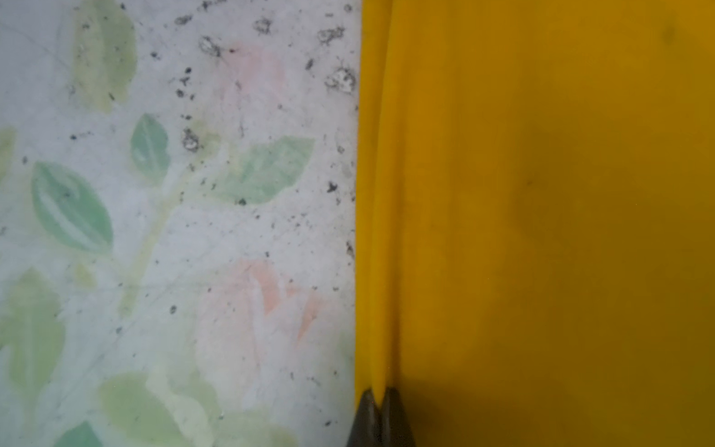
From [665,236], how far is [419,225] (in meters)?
0.08

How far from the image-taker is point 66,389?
107 mm

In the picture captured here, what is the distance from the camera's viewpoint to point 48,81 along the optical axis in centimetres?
11.6

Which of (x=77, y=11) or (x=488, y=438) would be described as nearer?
(x=488, y=438)

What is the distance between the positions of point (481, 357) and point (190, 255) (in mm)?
101

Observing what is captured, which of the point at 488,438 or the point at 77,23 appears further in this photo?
the point at 77,23

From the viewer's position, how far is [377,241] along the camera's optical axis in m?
0.10

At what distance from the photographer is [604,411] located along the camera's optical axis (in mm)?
89

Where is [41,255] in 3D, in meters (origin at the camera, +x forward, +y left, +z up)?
(0.111, 0.105, -0.010)

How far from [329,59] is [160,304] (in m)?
0.10

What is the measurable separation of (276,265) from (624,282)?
113 millimetres

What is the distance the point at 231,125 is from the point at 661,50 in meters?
0.14

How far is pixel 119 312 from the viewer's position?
108 mm

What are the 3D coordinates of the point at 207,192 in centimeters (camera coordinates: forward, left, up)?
(10.9, 5.1, 1.0)

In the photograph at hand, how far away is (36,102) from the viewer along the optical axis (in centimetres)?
11.6

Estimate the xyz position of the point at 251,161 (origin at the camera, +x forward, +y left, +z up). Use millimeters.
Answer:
(109, 36, 20)

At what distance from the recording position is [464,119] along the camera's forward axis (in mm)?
100

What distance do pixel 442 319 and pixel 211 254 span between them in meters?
0.08

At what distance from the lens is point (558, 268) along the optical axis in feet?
0.31

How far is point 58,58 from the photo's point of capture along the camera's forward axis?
11.6 cm
